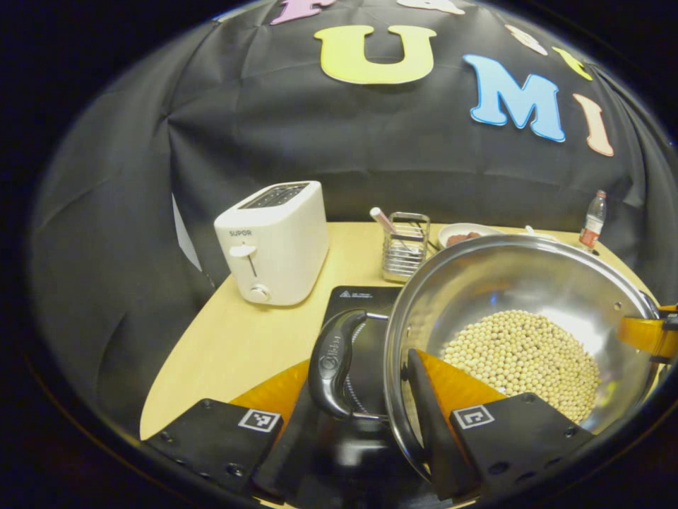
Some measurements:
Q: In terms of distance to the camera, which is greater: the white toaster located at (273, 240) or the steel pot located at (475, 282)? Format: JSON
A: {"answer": "white toaster"}
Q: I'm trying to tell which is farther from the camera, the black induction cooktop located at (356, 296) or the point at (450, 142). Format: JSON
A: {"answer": "point at (450, 142)"}
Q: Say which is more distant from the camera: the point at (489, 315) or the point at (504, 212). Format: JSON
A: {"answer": "point at (504, 212)"}
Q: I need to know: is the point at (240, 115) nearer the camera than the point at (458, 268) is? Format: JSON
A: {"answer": false}
